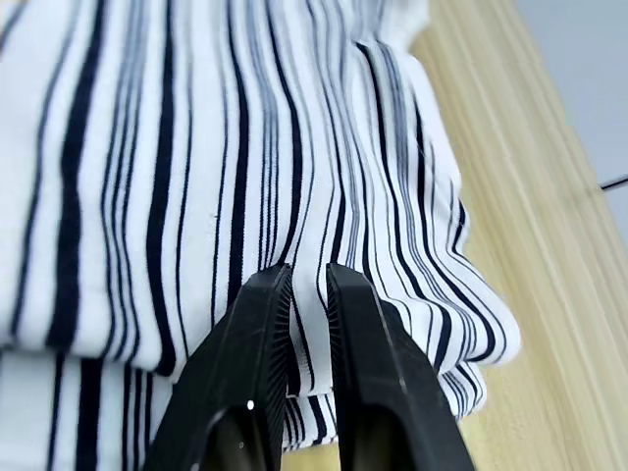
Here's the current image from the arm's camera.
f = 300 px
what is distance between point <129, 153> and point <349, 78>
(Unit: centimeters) My estimate is 11.7 centimeters.
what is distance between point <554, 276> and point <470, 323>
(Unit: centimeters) My estimate is 18.6 centimeters.
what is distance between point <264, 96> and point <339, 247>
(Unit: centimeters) My estimate is 6.5 centimeters.
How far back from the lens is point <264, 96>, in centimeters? Around 11.6 centimeters.
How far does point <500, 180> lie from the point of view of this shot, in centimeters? Around 25.0 centimeters.
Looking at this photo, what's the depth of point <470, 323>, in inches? Roughly 5.3 inches.
